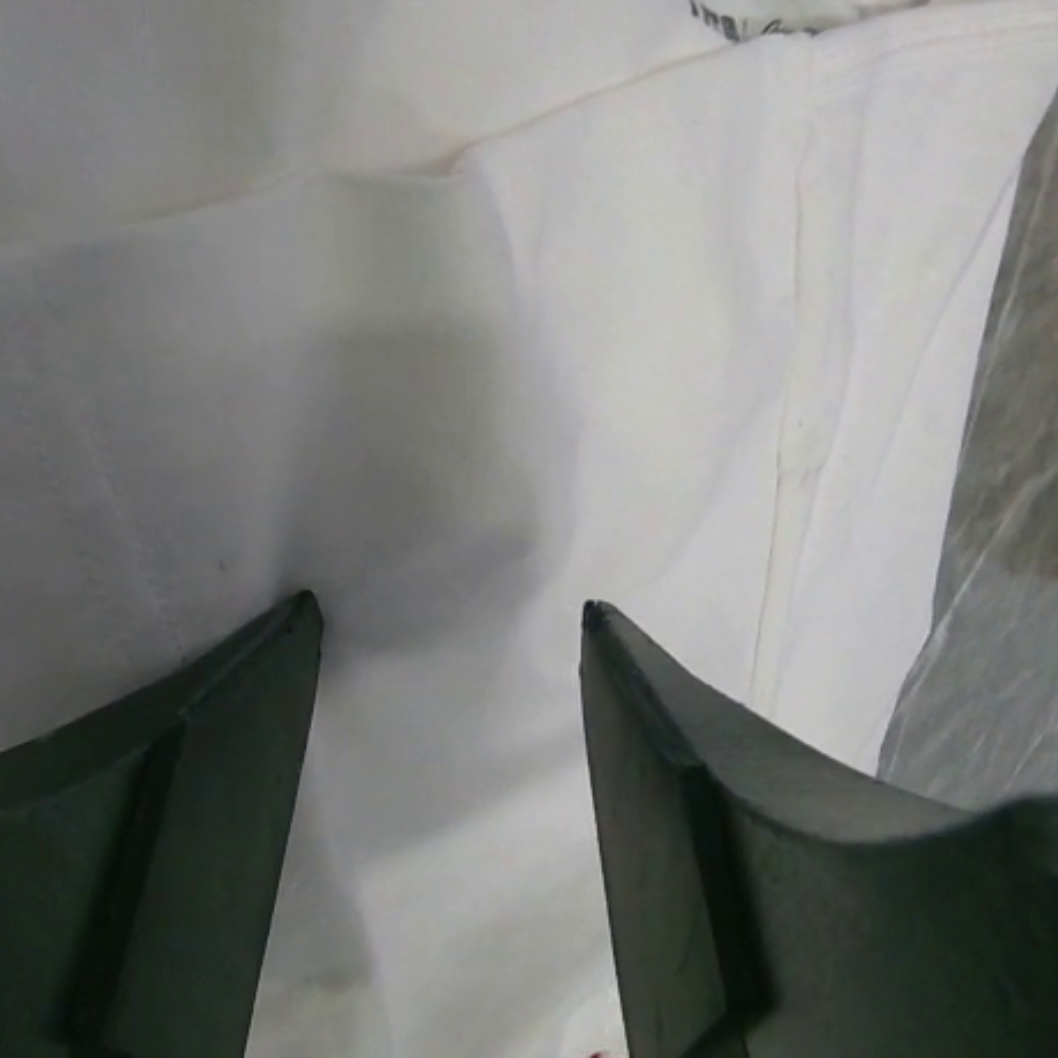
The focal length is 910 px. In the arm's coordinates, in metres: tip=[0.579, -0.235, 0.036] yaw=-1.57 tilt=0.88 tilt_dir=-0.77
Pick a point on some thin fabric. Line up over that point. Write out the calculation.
Thin fabric: at (464, 296)
Going straight down, the gripper lands at: (397, 594)
Error right in the picture ≈ 0.013 m
Error up in the picture ≈ 0.051 m
Picture right, in the arm's axes = (cos(yaw), sin(yaw)) = (cos(-1.57), sin(-1.57)) = (0.001, -1.000)
Picture up, in the arm's axes = (-sin(yaw), cos(yaw)) = (1.000, 0.001)
Move = error right * picture right + error up * picture up = 0.013 * (0.001, -1.000) + 0.051 * (1.000, 0.001) = (0.051, -0.013) m
Goal = tip + move = (0.579, -0.235) + (0.051, -0.013) = (0.630, -0.248) m
Distance to move = sqrt(0.051^2 + (-0.013)^2) = 0.053 m
Lined up before moving (within 0.02 m)? 0.053 >= 0.02, so no
